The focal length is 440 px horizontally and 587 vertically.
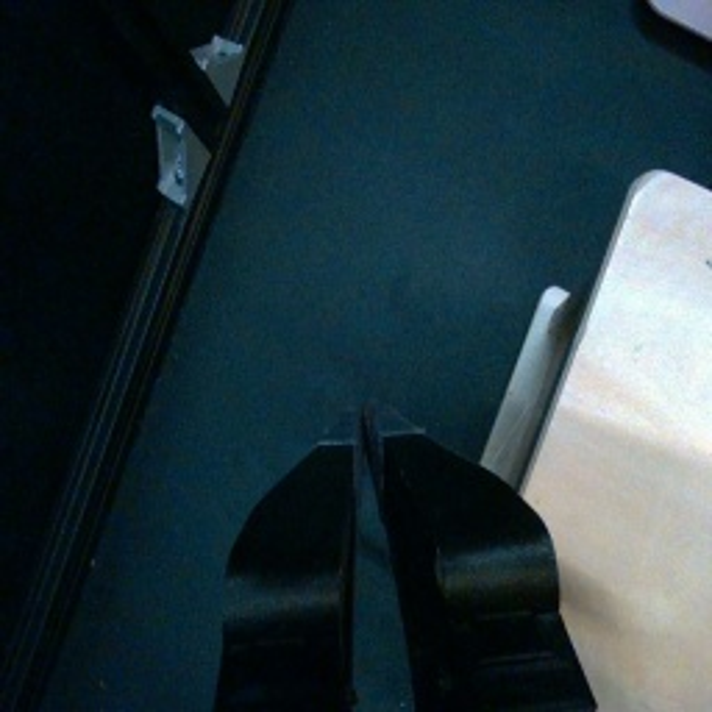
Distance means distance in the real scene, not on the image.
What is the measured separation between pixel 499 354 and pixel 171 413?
0.244 meters

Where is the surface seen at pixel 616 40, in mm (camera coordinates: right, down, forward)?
(178, -167, 296)

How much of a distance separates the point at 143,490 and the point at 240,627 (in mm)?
302

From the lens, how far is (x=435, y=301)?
0.307 meters

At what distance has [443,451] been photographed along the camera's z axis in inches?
4.16

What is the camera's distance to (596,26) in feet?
0.981

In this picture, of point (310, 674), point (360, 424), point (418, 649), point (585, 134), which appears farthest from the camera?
point (585, 134)

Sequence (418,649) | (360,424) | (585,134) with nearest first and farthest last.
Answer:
(418,649), (360,424), (585,134)

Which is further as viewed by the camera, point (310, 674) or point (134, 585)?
point (134, 585)

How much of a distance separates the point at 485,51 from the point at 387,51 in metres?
0.070

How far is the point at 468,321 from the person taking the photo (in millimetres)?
303

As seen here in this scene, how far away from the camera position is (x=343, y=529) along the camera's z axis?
0.080 m

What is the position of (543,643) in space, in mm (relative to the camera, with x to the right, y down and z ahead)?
(29, 34, 68)

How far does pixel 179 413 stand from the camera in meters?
0.329

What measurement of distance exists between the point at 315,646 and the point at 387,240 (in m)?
0.265

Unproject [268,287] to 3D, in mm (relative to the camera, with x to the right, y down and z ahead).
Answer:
(-67, -41, 323)

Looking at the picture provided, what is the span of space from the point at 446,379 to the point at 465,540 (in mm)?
233

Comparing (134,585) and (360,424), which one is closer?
(360,424)

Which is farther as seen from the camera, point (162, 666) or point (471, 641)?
point (162, 666)

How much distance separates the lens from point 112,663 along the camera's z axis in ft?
1.071

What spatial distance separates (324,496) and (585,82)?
313mm

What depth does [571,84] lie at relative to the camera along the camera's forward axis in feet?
0.984

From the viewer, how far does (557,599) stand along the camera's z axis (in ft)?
0.237
